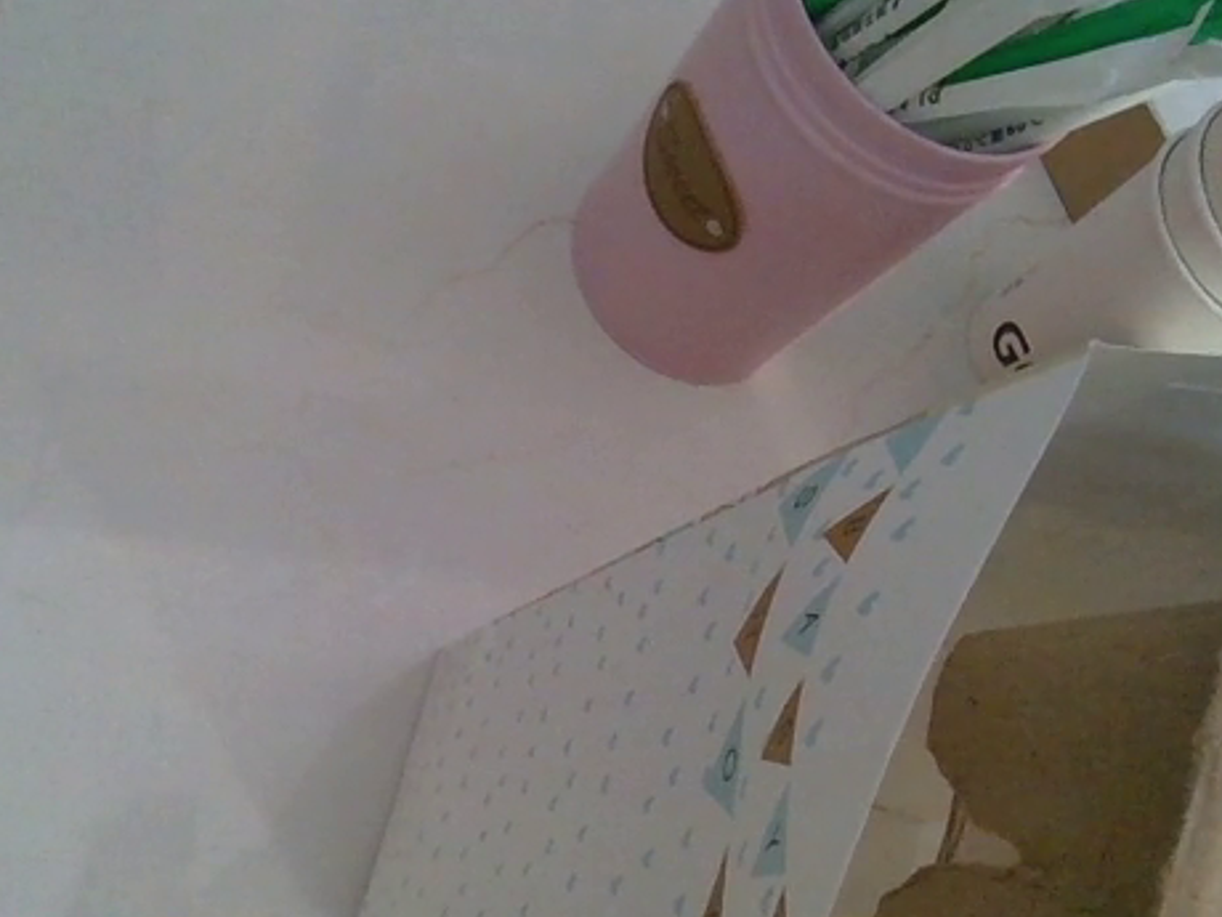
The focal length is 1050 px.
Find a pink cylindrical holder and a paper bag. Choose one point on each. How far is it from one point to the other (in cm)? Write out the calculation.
Pink cylindrical holder: at (766, 190), depth ~ 31.7 cm
Paper bag: at (649, 766), depth ~ 16.2 cm
Offset in the image plane ~ 16.0 cm
Depth offset = 31.7 - 16.2 = 15.5 cm
Straight-line distance = sqrt(offset in the image plane**2 + depth offset**2) = sqrt(16.0**2 + 15.5**2) = 22.3 cm
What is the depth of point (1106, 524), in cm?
16.9
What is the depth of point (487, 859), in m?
0.227
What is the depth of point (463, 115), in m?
0.421
